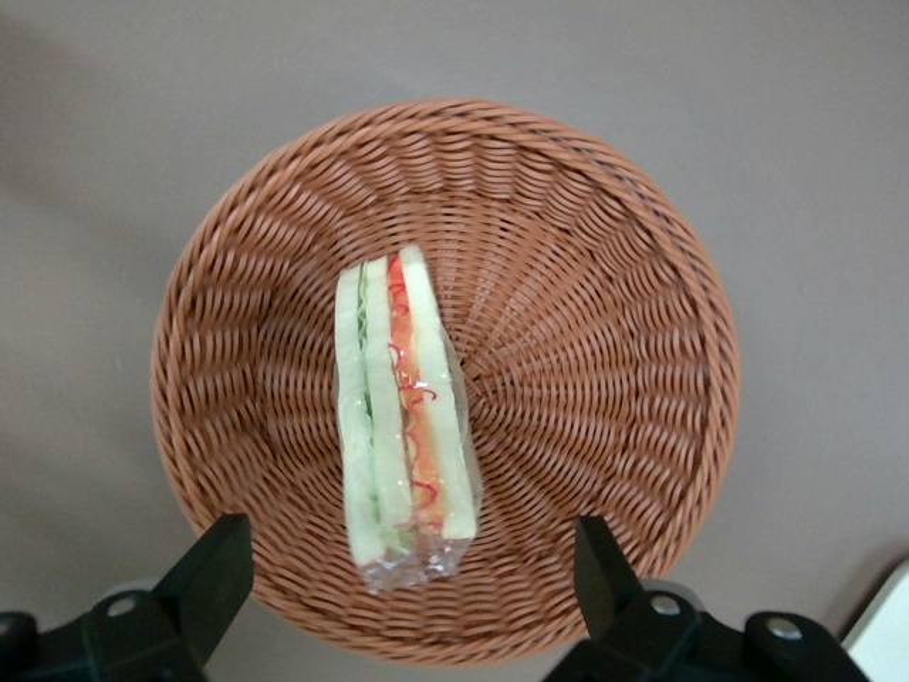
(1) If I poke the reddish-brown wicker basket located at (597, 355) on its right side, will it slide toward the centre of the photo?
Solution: Yes
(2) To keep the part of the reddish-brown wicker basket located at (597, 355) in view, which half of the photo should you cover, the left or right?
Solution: Left
